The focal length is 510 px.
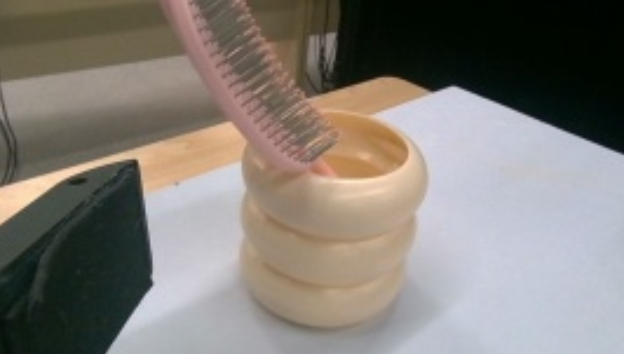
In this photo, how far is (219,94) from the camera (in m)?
0.20

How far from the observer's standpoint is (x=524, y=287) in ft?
1.11

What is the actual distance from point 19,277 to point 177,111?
2.06m

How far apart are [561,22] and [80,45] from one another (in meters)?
1.27

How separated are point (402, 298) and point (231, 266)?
0.11 m

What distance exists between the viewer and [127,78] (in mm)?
2272

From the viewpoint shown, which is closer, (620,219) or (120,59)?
(620,219)

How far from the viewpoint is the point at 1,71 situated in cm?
136.2

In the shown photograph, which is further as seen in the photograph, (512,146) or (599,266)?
(512,146)

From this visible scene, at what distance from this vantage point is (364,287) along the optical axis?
0.939ft

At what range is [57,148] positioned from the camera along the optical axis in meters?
1.76

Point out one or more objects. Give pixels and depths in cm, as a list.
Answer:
- brush (240,52): 20.1 cm

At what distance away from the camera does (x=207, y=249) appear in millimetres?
349

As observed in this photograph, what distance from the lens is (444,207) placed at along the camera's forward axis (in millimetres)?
413

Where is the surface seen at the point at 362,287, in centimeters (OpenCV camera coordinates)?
(2.9, 6.2, 28.5)

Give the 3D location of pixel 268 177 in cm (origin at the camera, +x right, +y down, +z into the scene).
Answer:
(-2.1, 0.0, 25.7)

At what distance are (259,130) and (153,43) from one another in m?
1.51

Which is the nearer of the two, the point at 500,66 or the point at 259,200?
the point at 259,200
